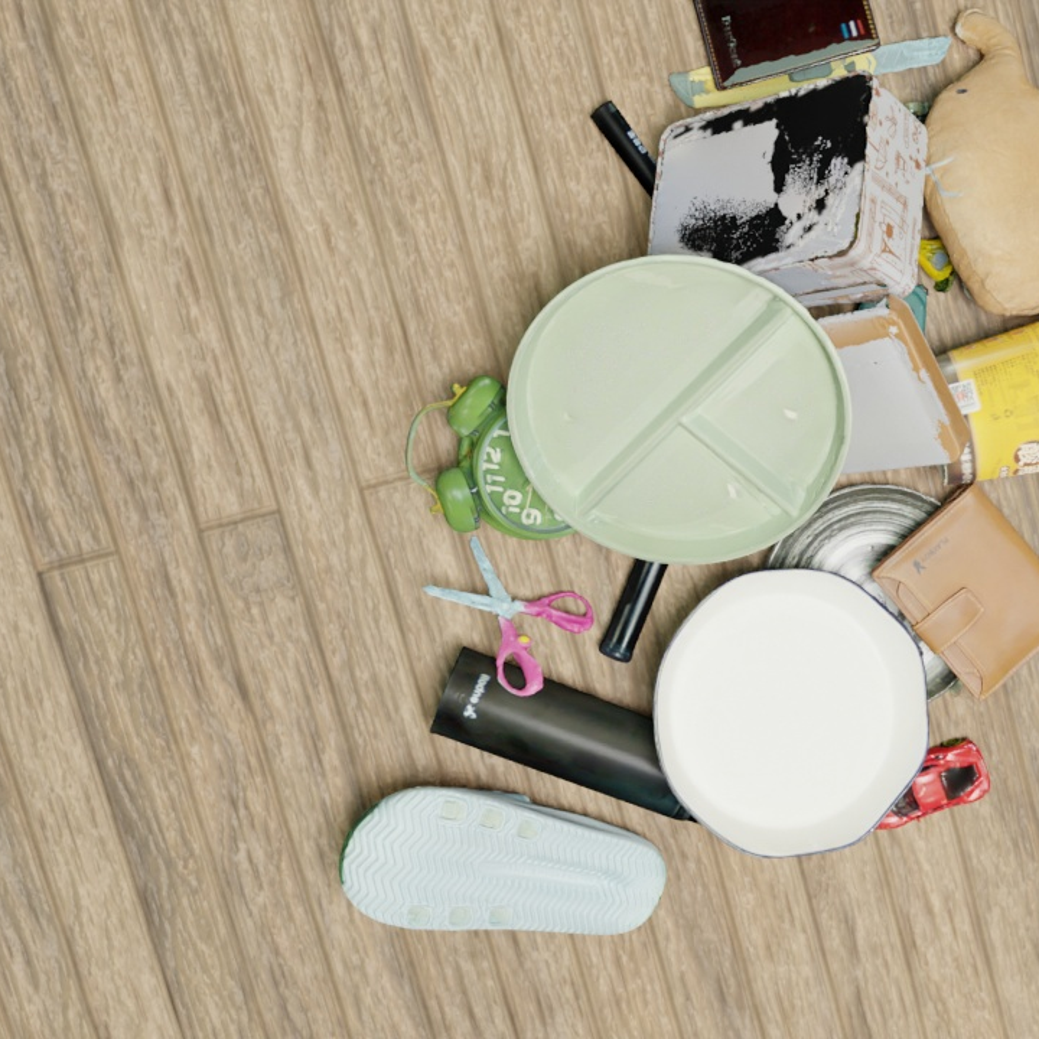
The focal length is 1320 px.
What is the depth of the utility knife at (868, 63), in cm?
97.1
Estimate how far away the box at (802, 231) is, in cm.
89.7
